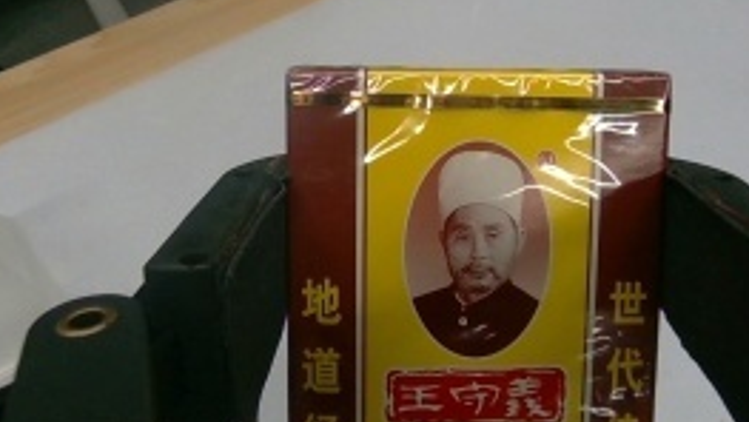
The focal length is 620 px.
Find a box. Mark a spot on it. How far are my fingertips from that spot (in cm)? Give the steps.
Where the fingertips would meet: at (466, 206), depth: about 11.4 cm
Box: at (477, 175), depth: about 9.0 cm
Forward = object depth - fingertip depth = 9.0 - 11.4 = -2.4 cm
Right of the fingertips: about 0.0 cm
Down from the fingertips: about -0.6 cm
Straight-line distance = sqrt(forward^2 + right^2 + down^2) = sqrt((-2.4)^2 + 0.0^2 + (-0.6)^2) = 2.5 cm
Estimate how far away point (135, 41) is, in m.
0.411
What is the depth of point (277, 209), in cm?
8.6
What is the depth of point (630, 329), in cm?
9.1
